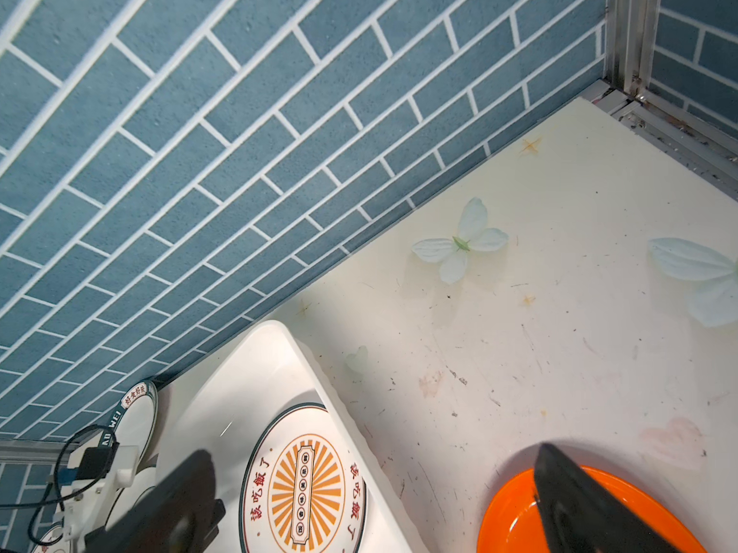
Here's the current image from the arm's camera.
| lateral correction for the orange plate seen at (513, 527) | right |
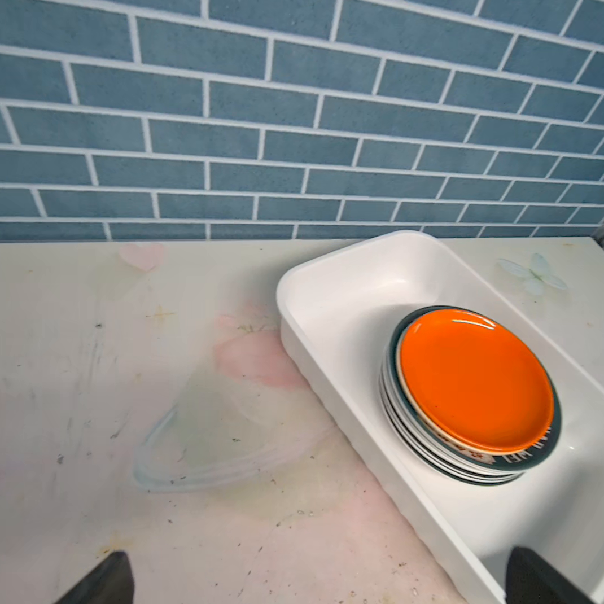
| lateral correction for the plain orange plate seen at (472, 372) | right |
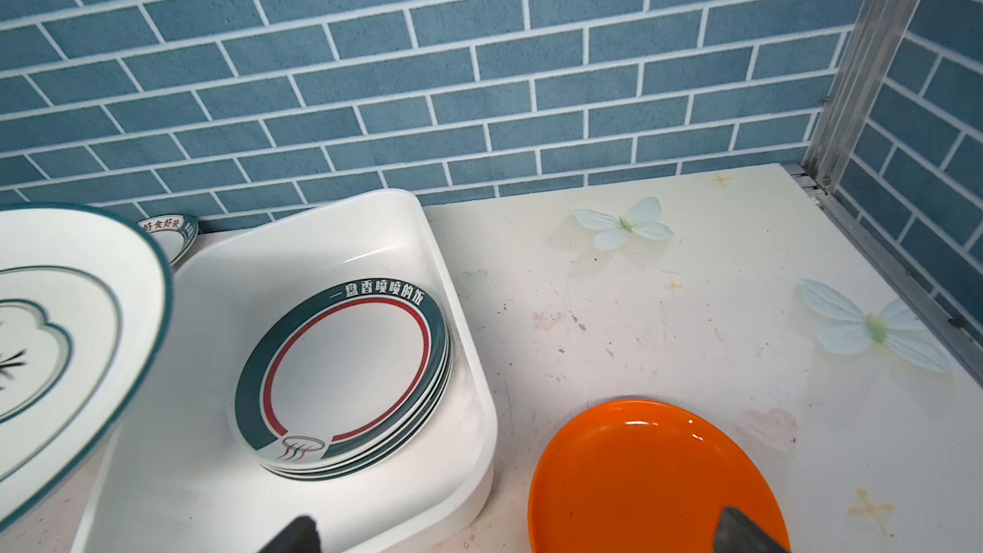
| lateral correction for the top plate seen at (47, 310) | left |
